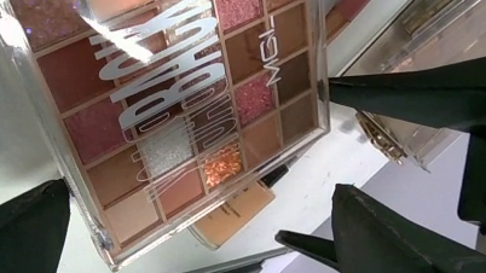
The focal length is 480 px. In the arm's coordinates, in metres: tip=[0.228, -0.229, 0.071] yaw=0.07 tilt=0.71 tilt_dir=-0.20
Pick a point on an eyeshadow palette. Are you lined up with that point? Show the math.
Eyeshadow palette: at (161, 40)
Going straight down, the gripper lands at: (163, 151)
Error right in the image ≈ 0.015 m
Error up in the image ≈ 0.030 m
Image right, in the arm's axes = (cos(yaw), sin(yaw)) = (cos(0.07), sin(0.07)) = (0.998, 0.070)
Image up, in the arm's axes = (-sin(yaw), cos(yaw)) = (-0.070, 0.998)
Move = error right × image right + error up × image up = 0.015 × (0.998, 0.070) + 0.030 × (-0.070, 0.998) = (0.013, 0.031) m
Goal = tip + move = (0.228, -0.229) + (0.013, 0.031) = (0.241, -0.198) m
Length of the move = √(0.013² + 0.031²) = 0.034 m
Lined up (within 0.02 m)? 0.034 ≥ 0.02, so no
